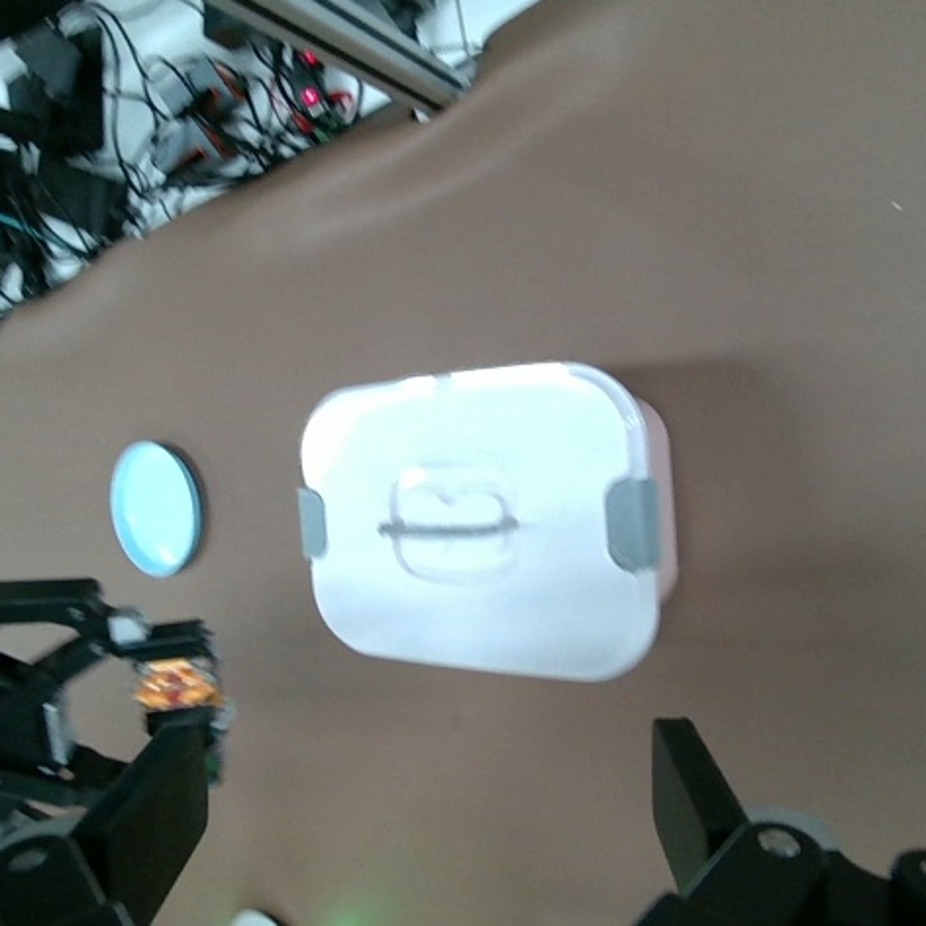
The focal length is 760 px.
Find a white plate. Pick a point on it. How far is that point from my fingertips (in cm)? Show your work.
Where the fingertips would meet: pixel (429, 734), depth: about 16.4 cm
White plate: pixel (154, 495), depth: about 106.9 cm
Ahead = object depth - fingertip depth = 106.9 - 16.4 = 90.5 cm
Right of the fingertips: about -44.9 cm
Down from the fingertips: about -0.7 cm
Total distance = sqrt(ahead^2 + right^2 + down^2) = sqrt(90.5^2 + (-44.9)^2 + (-0.7)^2) = 101.0 cm
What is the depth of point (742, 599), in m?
0.66
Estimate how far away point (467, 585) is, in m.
0.62
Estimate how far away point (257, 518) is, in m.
0.97
